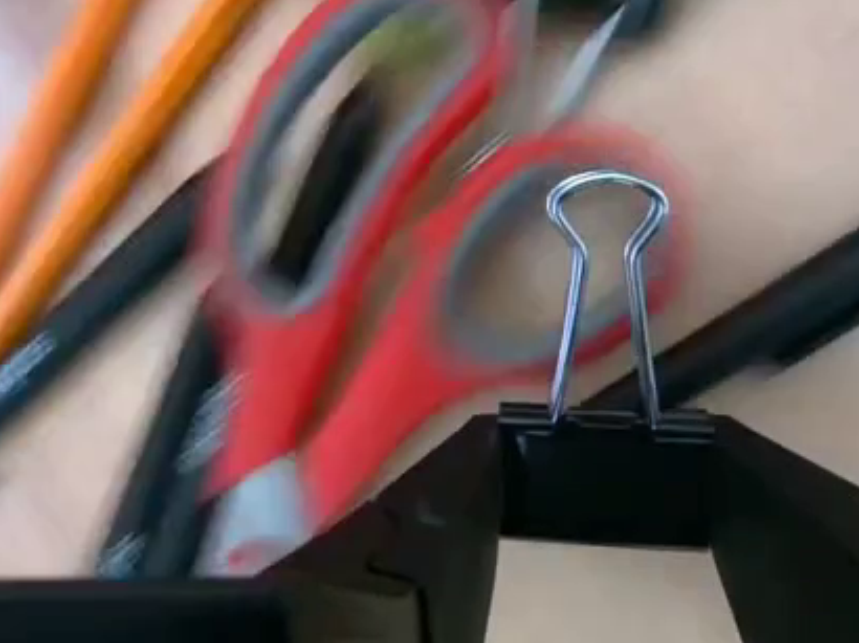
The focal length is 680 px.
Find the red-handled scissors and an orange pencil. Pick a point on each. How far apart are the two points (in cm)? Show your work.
Red-handled scissors: pixel (438, 357), depth ≈ 11.7 cm
Orange pencil: pixel (206, 36), depth ≈ 13.3 cm
Difference in the image plane ≈ 7.9 cm
Depth difference = 13.3 - 11.7 = 1.6 cm
Total distance = √(difference in the image plane² + depth difference²) = √(7.9² + 1.6²) = 8.1 cm
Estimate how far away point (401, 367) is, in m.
0.118
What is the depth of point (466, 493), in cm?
7.6
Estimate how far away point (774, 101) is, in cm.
11.7
